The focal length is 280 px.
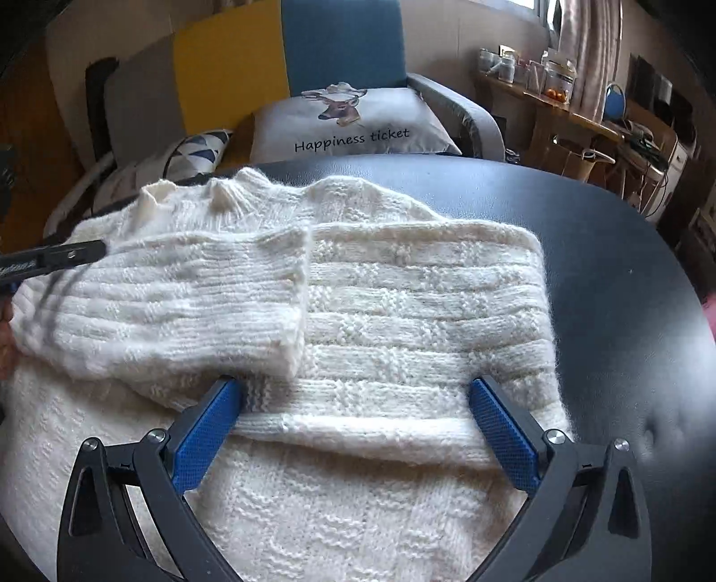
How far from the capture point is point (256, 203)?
0.190 meters

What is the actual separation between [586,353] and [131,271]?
0.291 metres

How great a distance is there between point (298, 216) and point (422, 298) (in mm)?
105

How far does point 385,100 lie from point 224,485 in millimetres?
784

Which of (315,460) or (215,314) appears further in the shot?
(215,314)

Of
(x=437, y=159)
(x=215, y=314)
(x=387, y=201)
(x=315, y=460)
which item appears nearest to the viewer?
(x=315, y=460)

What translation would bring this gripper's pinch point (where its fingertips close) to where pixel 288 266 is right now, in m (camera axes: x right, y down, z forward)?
(-0.033, -0.052, 0.004)

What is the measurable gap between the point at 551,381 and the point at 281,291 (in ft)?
0.426

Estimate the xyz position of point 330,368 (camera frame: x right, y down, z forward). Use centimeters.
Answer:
(-1.0, 3.0, 11.3)

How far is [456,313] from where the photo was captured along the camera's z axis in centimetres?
12.2

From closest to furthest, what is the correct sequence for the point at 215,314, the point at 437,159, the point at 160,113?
the point at 215,314, the point at 437,159, the point at 160,113

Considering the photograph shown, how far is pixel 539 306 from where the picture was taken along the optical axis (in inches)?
4.35

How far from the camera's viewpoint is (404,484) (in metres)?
0.086

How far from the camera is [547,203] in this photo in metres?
0.208

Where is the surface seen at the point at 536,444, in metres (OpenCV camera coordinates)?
(0.055, 0.044, 0.060)

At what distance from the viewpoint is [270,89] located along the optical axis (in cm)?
64.1

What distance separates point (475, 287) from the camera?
12.7 cm

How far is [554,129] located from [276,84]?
0.908 metres

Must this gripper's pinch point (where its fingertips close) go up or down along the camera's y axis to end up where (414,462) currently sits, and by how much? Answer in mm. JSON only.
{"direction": "down", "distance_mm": 26}

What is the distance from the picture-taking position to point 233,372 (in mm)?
106

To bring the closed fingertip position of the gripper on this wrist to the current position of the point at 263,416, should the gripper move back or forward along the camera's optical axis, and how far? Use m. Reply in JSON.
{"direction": "back", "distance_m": 0.029}

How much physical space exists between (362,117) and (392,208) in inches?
21.43

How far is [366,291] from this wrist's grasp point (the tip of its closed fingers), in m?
0.040

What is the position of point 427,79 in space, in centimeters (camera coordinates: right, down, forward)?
(22.9, -67.0, 62.7)

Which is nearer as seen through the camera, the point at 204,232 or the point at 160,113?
the point at 204,232

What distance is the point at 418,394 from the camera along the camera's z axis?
0.347ft
